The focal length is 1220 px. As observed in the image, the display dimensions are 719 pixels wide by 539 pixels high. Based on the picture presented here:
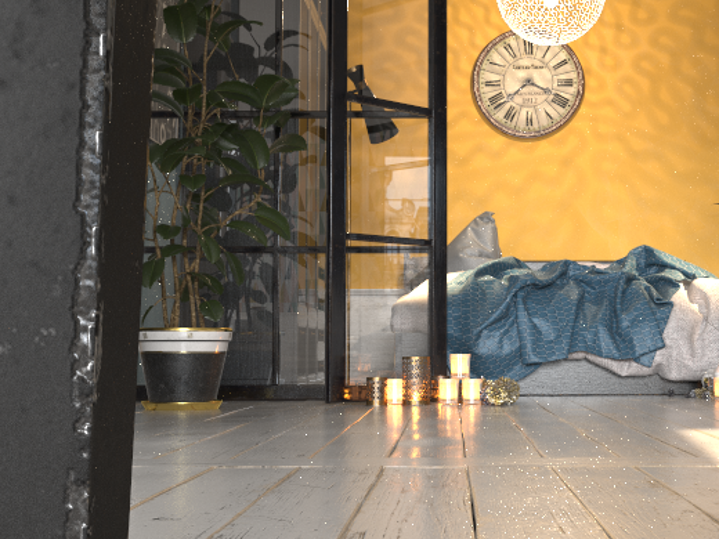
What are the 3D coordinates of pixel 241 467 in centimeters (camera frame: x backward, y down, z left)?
(-232, 37, 22)

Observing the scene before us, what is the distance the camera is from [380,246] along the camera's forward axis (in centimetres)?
493

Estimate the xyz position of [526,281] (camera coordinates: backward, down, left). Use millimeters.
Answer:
(-5557, 54, -763)

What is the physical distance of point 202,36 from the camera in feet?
17.4

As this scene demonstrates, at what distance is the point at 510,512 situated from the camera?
1.66 metres

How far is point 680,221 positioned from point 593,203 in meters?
0.57

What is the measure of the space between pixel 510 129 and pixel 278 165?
2920 millimetres

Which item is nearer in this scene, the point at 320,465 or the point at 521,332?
the point at 320,465

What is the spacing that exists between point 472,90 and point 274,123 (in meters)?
2.98

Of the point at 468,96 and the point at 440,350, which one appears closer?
the point at 440,350

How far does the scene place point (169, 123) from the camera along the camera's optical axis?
5.30 metres

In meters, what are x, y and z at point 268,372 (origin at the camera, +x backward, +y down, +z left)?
(-5.20, 0.43, 0.38)

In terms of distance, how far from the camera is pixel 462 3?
26.0 ft

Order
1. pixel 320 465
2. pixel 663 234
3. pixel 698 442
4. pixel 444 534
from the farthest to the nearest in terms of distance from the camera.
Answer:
pixel 663 234 → pixel 698 442 → pixel 320 465 → pixel 444 534

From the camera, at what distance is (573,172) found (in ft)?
25.6

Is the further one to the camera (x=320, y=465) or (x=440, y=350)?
(x=440, y=350)

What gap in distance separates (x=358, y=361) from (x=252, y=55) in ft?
4.70

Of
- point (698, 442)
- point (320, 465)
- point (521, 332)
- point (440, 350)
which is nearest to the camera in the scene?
point (320, 465)

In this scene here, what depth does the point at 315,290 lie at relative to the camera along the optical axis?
5.21m

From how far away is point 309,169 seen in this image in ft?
17.2

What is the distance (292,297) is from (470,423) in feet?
5.79

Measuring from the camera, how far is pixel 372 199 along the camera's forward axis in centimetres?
491

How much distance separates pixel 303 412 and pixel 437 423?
0.80 metres
